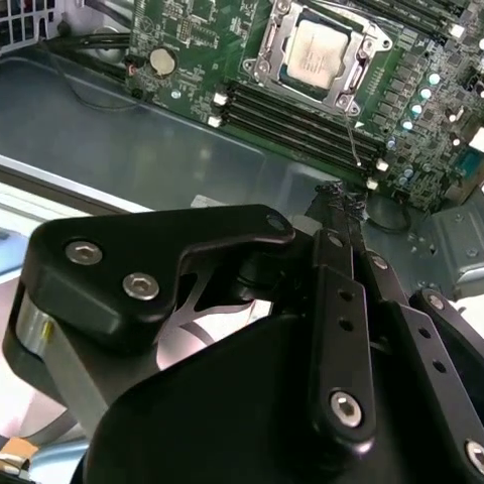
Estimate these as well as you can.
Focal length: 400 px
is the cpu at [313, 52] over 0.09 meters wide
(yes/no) no
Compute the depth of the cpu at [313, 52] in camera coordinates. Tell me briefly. Maybe 0.304 meters.
